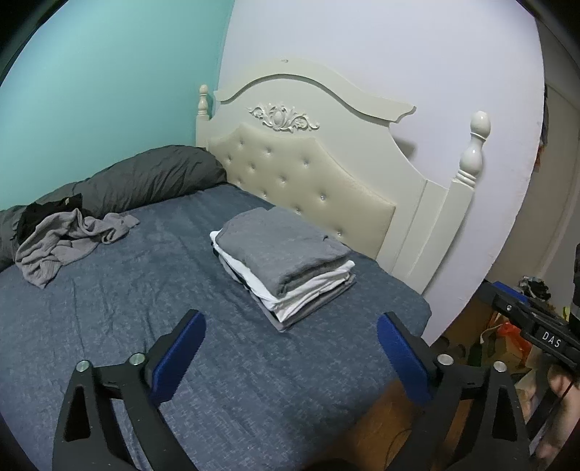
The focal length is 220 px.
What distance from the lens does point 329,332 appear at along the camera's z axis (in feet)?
1.639

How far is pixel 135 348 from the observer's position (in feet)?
1.284

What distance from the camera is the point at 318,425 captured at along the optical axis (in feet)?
1.032

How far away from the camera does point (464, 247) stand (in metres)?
0.569

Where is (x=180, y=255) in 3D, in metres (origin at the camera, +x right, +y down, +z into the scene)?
(-0.369, 0.036, 0.686)

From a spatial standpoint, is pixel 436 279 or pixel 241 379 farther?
pixel 436 279

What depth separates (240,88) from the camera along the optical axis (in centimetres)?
85.5

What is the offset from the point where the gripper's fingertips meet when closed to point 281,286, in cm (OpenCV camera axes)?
(-1.8, 4.7, 30.8)

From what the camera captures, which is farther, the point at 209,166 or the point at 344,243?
the point at 209,166

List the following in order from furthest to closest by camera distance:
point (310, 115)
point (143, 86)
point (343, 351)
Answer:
1. point (143, 86)
2. point (310, 115)
3. point (343, 351)

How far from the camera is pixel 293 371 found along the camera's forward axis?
413 millimetres

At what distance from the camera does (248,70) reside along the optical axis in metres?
0.773

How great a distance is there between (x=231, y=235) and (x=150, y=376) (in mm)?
556

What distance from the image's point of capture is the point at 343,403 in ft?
1.169

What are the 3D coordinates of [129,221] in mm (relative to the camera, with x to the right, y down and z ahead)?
(-692, -101, 776)

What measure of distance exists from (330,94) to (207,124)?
87.8cm

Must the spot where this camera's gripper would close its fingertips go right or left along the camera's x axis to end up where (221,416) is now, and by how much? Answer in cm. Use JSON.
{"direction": "left", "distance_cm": 12.8}

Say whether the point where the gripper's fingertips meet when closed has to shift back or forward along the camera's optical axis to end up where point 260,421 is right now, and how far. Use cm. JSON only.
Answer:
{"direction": "forward", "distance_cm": 18.4}

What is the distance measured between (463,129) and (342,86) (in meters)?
0.404

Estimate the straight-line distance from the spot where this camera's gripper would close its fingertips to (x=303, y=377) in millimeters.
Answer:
364

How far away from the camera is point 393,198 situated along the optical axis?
62.2 centimetres

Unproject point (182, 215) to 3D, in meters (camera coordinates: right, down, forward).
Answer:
(-0.472, -0.132, 0.885)

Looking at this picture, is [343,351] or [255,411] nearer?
[255,411]

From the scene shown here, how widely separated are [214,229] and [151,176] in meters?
0.447

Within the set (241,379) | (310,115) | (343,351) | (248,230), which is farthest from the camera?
(310,115)

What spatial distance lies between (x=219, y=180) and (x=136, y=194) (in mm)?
444

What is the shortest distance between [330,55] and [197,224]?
87.7 cm
